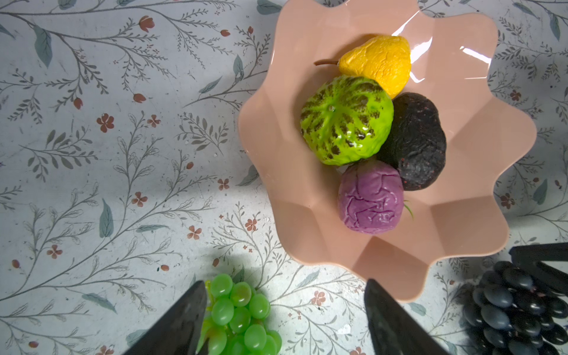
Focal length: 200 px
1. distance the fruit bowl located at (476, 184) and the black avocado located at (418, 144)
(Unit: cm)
roughly 8.0 centimetres
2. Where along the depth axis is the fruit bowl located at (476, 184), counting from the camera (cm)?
About 19.2 centimetres from the camera.
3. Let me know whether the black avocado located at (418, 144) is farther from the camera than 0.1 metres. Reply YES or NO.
YES.
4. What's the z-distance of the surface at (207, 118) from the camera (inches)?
Around 8.3 inches.
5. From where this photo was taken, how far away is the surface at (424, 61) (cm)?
Roughly 20.4 centimetres from the viewpoint.
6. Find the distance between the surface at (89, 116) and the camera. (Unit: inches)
About 7.8 inches.
